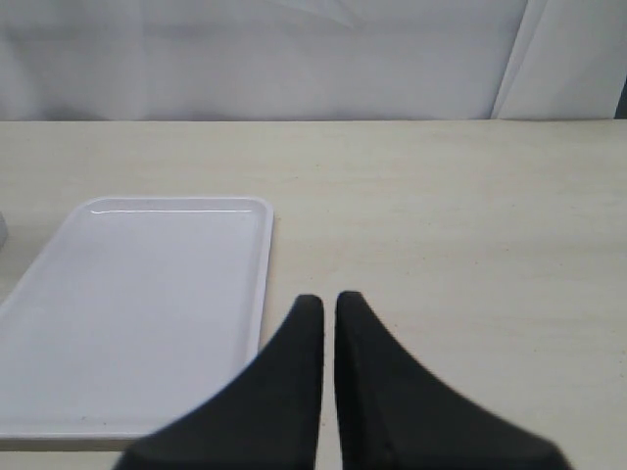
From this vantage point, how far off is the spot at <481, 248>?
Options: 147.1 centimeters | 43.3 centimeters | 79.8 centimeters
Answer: 43.3 centimeters
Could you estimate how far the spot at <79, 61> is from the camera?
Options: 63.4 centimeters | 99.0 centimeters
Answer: 63.4 centimeters
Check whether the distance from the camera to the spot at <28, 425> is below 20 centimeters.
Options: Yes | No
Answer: No
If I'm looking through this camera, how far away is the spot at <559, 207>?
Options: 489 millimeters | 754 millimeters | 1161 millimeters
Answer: 489 millimeters
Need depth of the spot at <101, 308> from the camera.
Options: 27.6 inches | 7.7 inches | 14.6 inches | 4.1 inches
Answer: 14.6 inches
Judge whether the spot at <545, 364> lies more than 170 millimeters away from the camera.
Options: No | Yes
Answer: Yes
